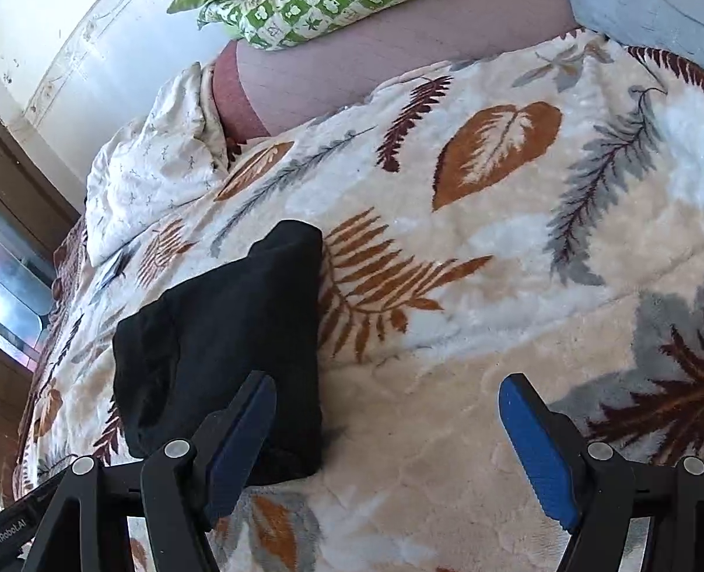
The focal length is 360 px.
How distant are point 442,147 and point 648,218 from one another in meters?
0.20

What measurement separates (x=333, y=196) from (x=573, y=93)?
0.909ft

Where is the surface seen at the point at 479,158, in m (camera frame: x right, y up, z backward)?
(0.110, 0.113, -0.288)

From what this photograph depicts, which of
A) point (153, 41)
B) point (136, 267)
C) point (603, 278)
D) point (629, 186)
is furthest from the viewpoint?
point (153, 41)

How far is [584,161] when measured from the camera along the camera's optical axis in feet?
0.74

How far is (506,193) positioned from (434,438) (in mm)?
187

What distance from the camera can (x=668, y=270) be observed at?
0.15 m

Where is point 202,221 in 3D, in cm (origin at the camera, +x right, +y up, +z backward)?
(-21.5, 9.0, -47.4)

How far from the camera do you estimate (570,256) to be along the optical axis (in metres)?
0.19

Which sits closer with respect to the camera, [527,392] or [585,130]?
[527,392]

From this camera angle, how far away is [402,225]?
28.1 cm

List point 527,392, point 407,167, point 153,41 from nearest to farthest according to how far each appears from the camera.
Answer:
point 527,392, point 407,167, point 153,41

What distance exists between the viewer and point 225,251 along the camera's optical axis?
0.40 metres

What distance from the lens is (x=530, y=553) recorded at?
10.7 centimetres

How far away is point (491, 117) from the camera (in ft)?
1.03

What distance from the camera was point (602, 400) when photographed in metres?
0.13

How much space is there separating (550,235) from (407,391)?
137mm

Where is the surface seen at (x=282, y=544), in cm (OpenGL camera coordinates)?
(-4.3, -14.5, -16.1)

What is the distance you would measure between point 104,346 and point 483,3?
74.0 cm

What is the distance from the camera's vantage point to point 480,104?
0.34 m

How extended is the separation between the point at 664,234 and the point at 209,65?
2.670 feet

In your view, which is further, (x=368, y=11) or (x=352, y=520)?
(x=368, y=11)

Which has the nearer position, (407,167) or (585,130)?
(585,130)
